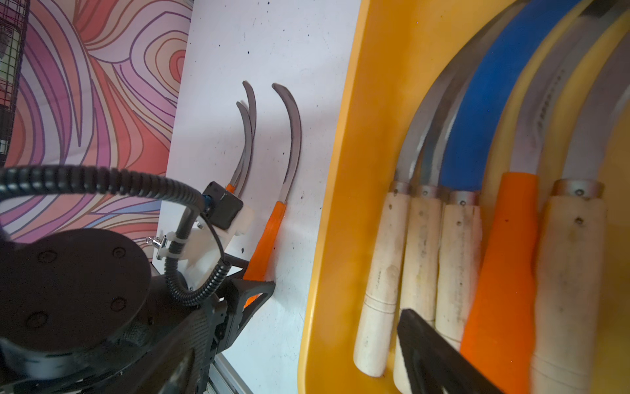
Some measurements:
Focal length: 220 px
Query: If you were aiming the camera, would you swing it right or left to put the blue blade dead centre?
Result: right
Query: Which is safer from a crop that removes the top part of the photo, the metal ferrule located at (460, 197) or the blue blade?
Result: the metal ferrule
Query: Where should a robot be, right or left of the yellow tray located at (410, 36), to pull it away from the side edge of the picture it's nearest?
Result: left
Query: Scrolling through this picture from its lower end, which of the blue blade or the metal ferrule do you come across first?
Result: the metal ferrule
